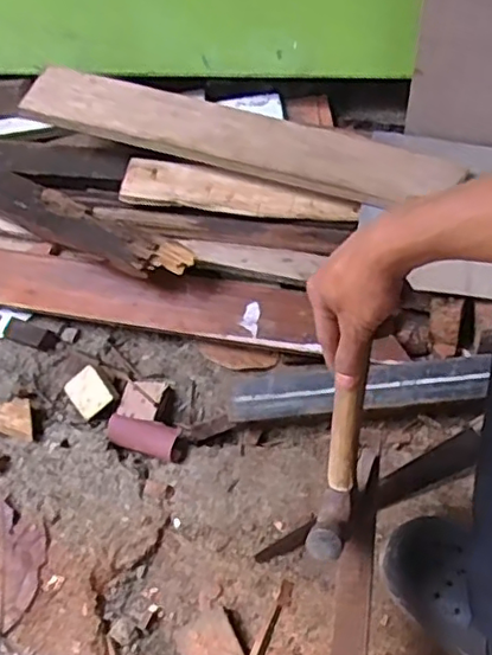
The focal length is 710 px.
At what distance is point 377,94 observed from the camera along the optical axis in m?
1.109

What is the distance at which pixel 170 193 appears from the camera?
1.006 m

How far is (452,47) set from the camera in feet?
3.330

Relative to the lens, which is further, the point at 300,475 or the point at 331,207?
the point at 331,207

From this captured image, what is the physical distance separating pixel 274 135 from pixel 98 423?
0.457 metres

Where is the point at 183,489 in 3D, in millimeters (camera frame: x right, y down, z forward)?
(-74, 196, 853)

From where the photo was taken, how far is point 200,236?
3.174 feet

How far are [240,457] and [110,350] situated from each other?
254 mm

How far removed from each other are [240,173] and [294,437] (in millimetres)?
378

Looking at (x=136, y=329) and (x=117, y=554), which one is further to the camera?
(x=136, y=329)

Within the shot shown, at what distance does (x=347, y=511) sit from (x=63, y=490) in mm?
424

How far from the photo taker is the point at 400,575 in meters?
0.704

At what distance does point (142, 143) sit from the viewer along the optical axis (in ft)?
3.328

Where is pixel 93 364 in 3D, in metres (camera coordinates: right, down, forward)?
(-0.199, 0.050, 0.963)

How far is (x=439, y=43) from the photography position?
1.013 meters

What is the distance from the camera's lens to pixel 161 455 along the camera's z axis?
2.882 feet

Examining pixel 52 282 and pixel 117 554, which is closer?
pixel 117 554

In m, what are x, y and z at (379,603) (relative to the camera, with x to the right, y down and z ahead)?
(0.147, 0.303, 0.748)

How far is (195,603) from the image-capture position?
31.07 inches

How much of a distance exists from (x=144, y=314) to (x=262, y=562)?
0.357 metres

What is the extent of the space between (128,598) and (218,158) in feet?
1.916
